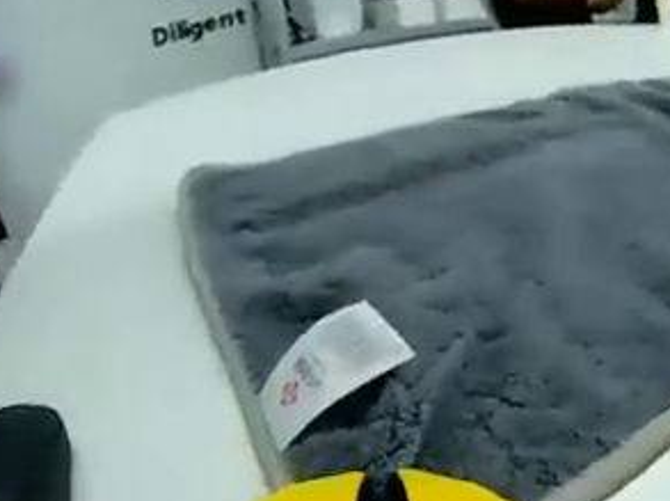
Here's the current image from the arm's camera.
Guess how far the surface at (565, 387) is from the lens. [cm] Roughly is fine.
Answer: 13 cm
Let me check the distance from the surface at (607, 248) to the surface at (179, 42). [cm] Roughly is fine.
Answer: 270 cm
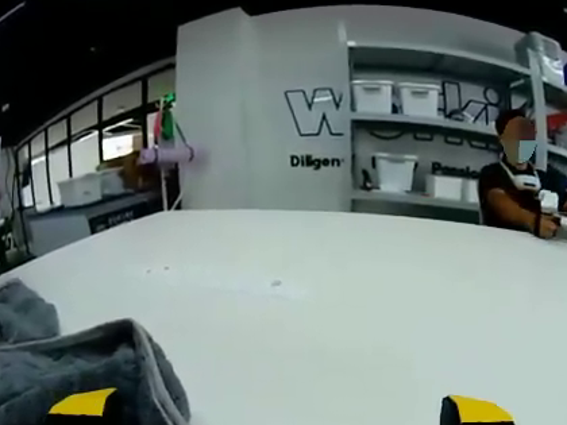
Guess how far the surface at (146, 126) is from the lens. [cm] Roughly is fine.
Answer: 363 cm
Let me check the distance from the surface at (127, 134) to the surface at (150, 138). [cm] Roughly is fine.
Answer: 55 cm
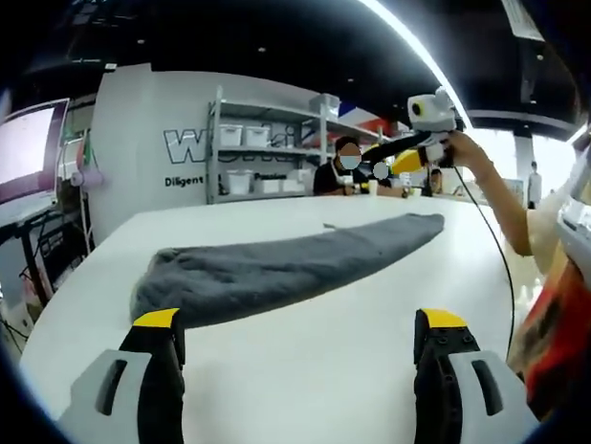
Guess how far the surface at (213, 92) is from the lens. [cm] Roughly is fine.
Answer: 228 cm
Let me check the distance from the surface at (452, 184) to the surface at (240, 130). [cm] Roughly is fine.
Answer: 574 cm
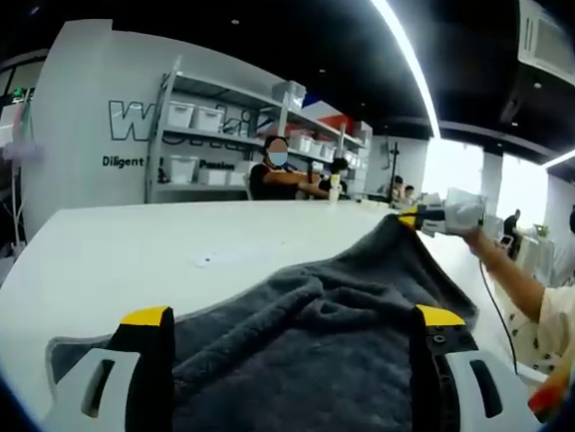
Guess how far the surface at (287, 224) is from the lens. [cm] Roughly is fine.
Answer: 78 cm
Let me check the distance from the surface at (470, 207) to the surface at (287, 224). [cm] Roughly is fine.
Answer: 61 cm
